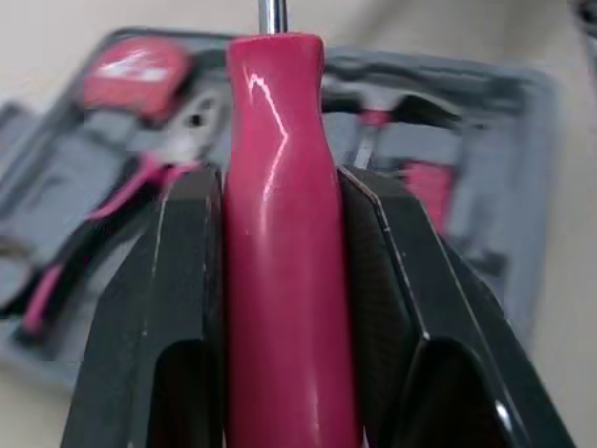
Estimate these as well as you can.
The point at (x=263, y=84) and the case seen at (x=516, y=162) sit about 16.0 cm from each other.
The camera is separated from the case seen at (x=516, y=162) by 22.1 cm.
The distance from the point at (x=109, y=132) to the handle seen at (x=282, y=280) is 22.2 cm.
